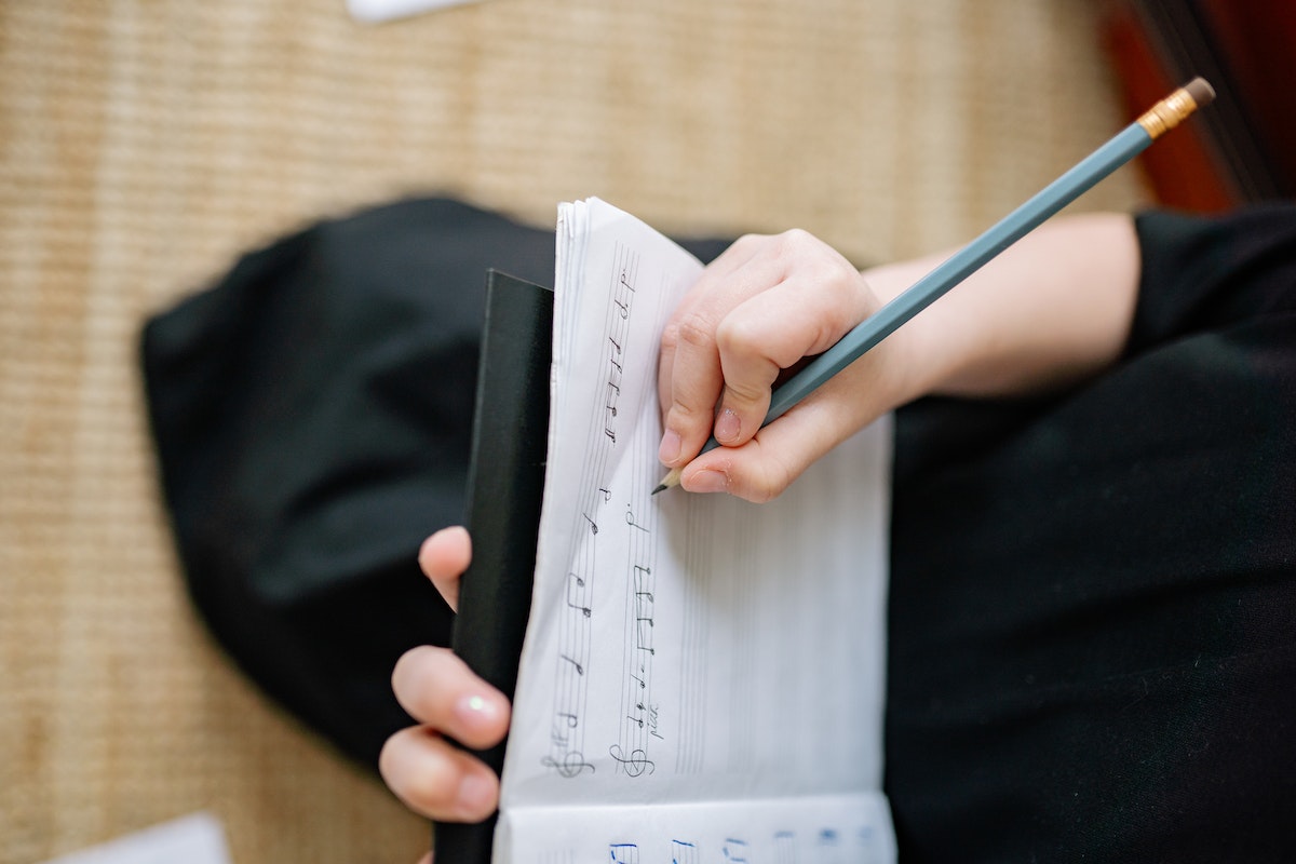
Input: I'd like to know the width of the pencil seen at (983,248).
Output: 0.2 inches
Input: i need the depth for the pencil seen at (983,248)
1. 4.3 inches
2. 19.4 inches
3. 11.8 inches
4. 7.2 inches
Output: 3.
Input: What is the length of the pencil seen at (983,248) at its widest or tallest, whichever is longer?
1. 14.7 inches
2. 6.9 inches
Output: 2.
